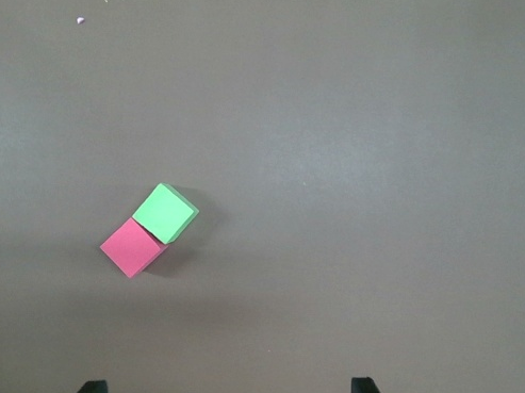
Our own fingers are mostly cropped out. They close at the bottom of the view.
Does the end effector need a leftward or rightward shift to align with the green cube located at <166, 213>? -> left
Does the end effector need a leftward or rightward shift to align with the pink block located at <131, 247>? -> left
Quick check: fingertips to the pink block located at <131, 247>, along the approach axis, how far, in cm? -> 39.0 cm
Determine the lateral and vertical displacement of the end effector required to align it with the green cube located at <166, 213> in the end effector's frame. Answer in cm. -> 10.6 cm left, 4.2 cm up
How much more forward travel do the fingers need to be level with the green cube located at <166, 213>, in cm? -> 38.9 cm
